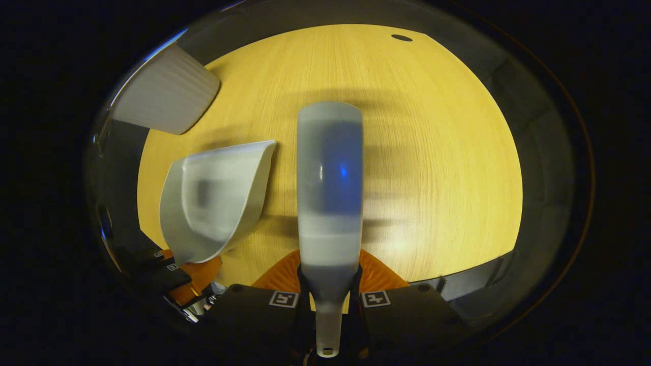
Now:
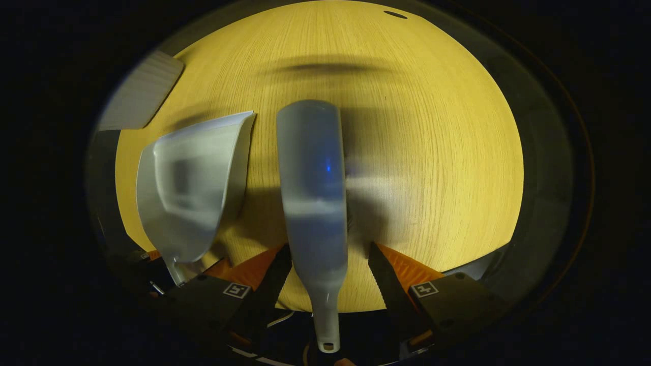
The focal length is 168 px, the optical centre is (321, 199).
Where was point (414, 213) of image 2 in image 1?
[412, 219]
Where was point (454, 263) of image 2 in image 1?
[455, 268]
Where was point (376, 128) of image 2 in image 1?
[380, 151]
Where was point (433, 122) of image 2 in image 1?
[427, 144]
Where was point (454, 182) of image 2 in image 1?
[448, 193]
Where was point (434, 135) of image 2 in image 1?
[428, 154]
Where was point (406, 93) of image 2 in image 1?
[405, 122]
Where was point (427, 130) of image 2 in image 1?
[422, 151]
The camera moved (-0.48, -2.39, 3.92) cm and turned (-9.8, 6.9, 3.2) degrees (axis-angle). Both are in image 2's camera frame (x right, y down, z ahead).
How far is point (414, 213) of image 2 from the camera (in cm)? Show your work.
Same point in image 1: (412, 219)
Lens distortion: too large to triangulate
Estimated depth ≈ 13.2 cm
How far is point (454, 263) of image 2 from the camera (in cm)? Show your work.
Same point in image 1: (455, 268)
Lens distortion: too large to triangulate
Estimated depth ≈ 13.9 cm
